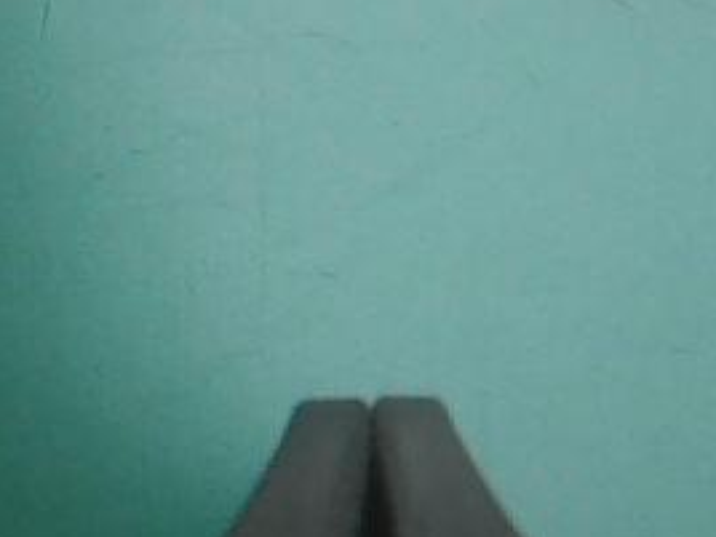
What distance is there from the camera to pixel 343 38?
0.253 m

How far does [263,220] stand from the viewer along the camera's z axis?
0.244 metres

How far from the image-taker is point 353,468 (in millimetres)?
102

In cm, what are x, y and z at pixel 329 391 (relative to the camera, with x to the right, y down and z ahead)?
(-0.5, 2.2, 24.0)

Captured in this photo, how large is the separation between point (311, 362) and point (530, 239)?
48mm

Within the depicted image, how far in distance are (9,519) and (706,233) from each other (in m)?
0.137

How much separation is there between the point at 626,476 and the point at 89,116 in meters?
0.118

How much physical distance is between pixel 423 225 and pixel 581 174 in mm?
33

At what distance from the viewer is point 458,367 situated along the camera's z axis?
0.244 meters

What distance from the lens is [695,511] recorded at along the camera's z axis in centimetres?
24.4

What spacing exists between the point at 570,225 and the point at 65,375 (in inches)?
3.81

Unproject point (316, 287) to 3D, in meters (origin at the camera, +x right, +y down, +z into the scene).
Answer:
(-0.008, 0.003, 0.243)

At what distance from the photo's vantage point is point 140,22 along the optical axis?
0.249 metres

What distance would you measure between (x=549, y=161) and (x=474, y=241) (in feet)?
0.072

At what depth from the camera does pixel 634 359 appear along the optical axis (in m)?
0.248

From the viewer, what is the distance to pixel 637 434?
245 millimetres

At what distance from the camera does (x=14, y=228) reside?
23.9 centimetres

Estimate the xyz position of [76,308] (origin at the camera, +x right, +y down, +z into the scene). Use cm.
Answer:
(-5.0, 0.7, 23.8)
